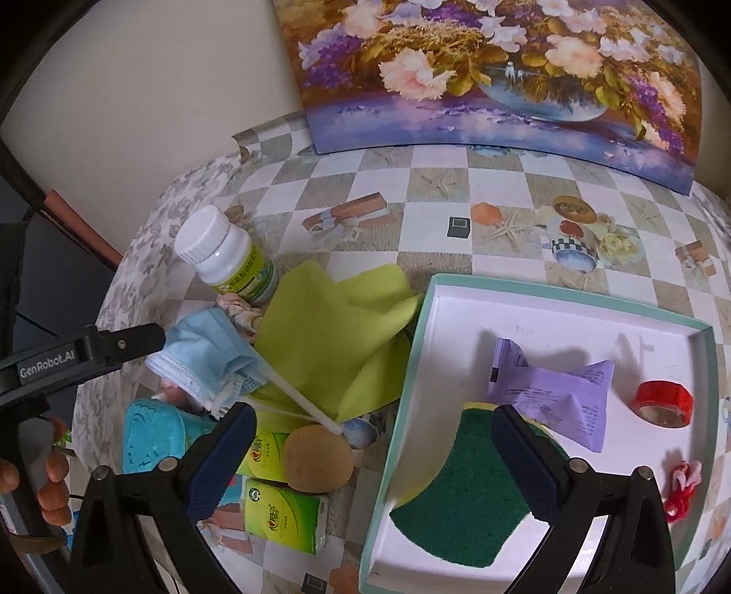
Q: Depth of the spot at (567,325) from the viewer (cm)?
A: 17.9 centimetres
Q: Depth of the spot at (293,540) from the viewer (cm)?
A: 14.9 centimetres
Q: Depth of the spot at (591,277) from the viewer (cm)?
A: 18.9 centimetres
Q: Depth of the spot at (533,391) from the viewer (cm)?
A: 13.8 centimetres
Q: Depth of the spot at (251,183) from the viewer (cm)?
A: 36.8 centimetres
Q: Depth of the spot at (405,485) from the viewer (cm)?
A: 16.9 centimetres
